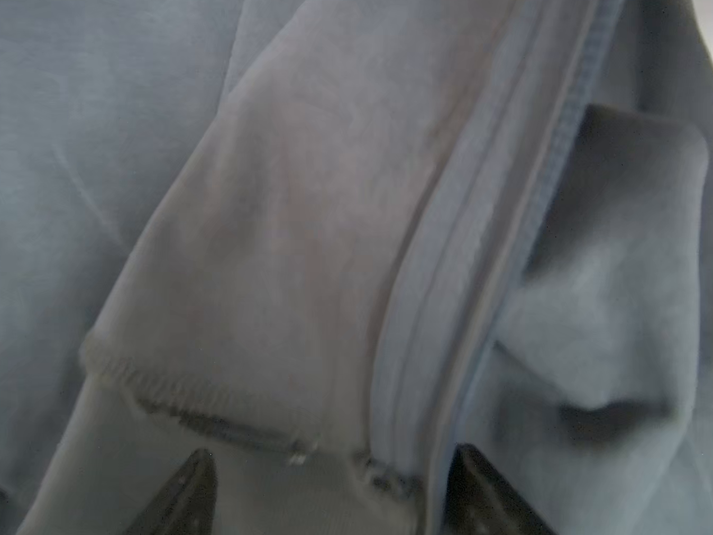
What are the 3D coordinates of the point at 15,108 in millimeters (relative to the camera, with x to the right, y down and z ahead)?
(-114, -50, 110)

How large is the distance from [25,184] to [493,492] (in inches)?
6.34

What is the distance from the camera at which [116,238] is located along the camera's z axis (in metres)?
0.118

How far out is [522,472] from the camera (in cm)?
9.9

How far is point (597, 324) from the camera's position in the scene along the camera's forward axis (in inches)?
3.68

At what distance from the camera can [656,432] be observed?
0.091 meters

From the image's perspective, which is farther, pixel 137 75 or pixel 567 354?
pixel 137 75

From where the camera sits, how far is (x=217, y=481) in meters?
0.094

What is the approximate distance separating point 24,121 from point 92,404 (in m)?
0.091

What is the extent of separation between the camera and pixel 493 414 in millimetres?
105

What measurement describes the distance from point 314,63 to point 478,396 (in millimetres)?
101

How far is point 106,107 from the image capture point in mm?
116

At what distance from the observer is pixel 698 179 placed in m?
0.090

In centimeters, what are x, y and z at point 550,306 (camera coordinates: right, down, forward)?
(4.9, 0.9, 9.5)

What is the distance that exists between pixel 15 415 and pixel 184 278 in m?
0.090

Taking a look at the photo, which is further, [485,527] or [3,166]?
[3,166]
